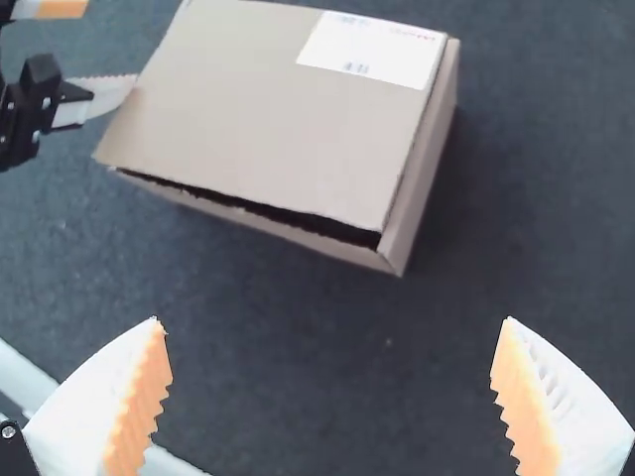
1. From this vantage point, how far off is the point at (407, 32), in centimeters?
It's 27.4 cm away.
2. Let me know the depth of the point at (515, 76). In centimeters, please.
It's about 35.1 cm away.
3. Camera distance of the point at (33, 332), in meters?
Its depth is about 0.402 m.
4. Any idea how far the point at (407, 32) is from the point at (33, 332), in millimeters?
Roughly 374 mm.
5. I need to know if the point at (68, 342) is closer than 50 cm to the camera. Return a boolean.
true
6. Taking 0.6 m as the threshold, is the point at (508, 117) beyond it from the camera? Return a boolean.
false
